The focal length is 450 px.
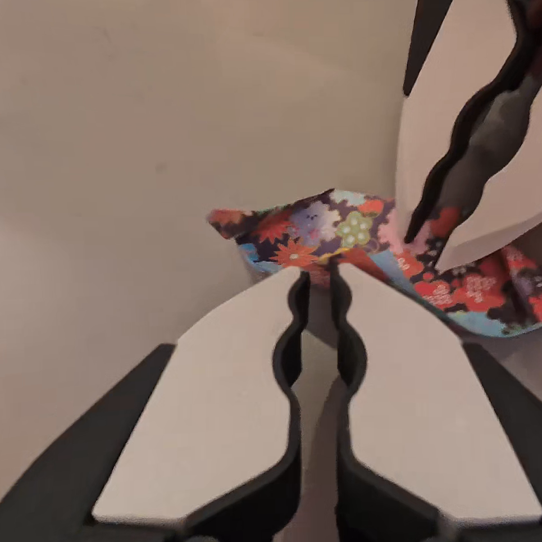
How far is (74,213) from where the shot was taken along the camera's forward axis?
25.1 centimetres

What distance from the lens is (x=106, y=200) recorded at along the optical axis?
249 millimetres

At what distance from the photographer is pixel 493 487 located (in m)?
0.061

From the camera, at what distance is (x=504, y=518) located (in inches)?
2.22

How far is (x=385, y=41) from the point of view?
249 millimetres

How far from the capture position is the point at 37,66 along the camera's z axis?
1.031 feet

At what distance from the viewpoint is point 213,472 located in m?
0.068

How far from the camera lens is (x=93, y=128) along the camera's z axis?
27.6cm

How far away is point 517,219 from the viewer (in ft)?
0.483
